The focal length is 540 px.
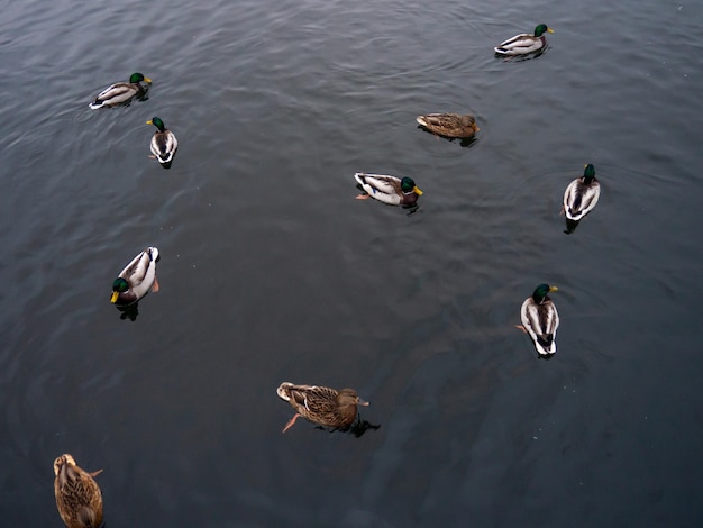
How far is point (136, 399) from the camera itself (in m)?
8.45

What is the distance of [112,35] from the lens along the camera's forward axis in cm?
1852

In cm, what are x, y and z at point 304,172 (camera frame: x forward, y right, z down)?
(1224, -105, -207)

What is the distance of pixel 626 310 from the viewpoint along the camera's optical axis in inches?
352

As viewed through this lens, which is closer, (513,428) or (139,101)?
(513,428)

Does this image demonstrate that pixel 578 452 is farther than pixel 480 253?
No

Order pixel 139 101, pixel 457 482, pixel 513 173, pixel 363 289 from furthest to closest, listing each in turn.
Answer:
pixel 139 101 → pixel 513 173 → pixel 363 289 → pixel 457 482

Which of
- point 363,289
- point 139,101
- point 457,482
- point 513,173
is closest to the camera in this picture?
point 457,482

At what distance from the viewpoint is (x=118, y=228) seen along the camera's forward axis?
11.3 m

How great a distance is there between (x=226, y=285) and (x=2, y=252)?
5.08 metres

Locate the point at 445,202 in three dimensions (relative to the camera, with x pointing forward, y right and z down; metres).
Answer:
(11.10, 1.92, -1.25)

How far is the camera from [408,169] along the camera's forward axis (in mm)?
12062

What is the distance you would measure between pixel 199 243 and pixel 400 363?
4.86 metres

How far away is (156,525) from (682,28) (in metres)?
17.5

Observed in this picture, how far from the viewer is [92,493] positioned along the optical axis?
7.12 m

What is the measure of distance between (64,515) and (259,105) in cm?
1061

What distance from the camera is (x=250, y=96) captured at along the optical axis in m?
14.7

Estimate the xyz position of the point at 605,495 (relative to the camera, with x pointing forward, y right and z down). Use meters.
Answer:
(6.90, 3.24, 2.95)

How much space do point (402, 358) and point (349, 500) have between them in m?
2.33

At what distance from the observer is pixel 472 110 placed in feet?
43.8

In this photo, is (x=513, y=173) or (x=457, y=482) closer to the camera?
(x=457, y=482)

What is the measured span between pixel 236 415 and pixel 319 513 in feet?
6.48

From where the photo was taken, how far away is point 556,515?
22.3 ft
